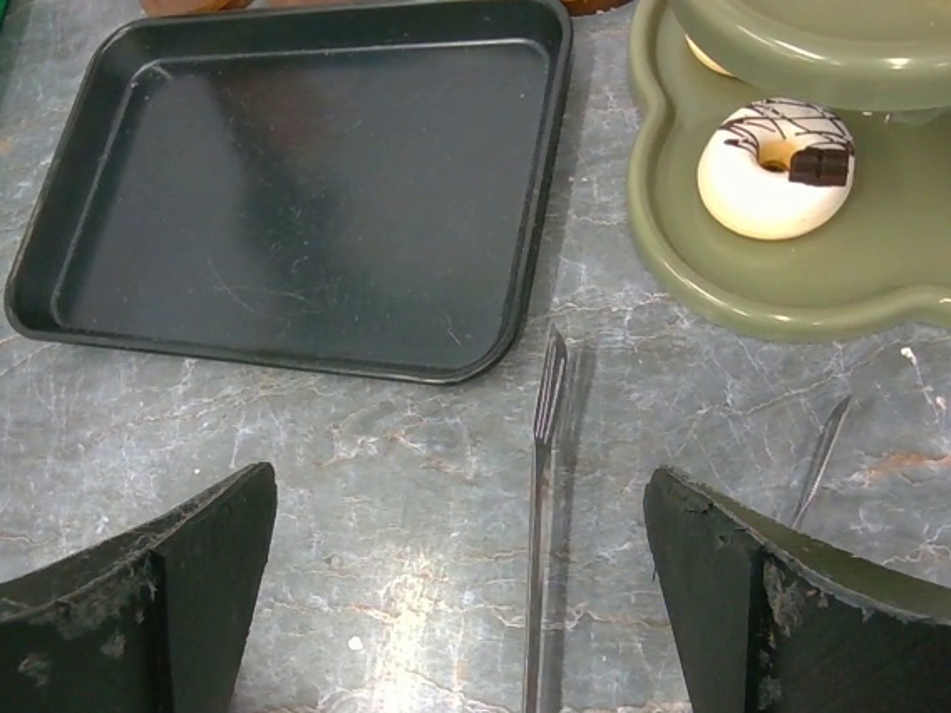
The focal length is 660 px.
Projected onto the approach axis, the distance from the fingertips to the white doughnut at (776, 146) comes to 204 mm.
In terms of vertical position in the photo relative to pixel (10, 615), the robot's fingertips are further up.
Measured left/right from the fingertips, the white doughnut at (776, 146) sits 150 mm right.
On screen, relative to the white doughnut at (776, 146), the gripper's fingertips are lower.
